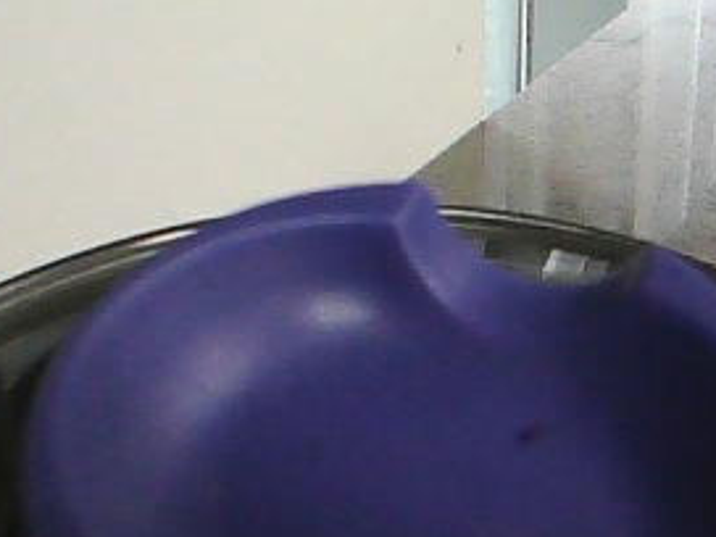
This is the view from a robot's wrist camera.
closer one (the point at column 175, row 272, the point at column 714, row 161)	The point at column 175, row 272.
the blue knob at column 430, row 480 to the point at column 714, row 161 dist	76.5 cm.
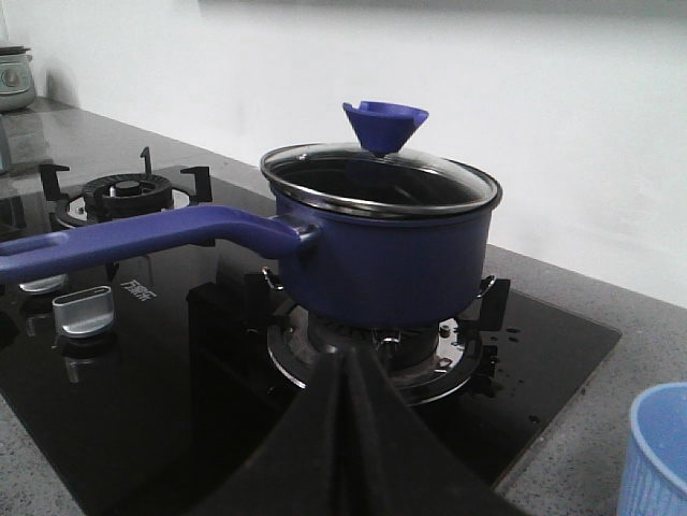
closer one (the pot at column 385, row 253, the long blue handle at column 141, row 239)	The long blue handle.
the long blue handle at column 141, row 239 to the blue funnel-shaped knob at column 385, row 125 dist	18.1 cm.
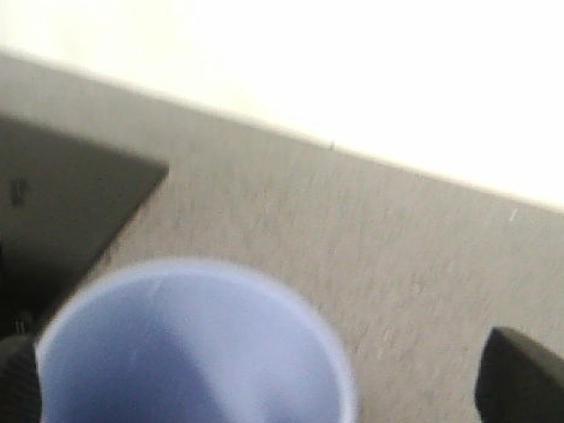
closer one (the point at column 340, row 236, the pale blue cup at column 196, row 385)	The pale blue cup at column 196, row 385.
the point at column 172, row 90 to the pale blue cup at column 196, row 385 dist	33.7 cm.
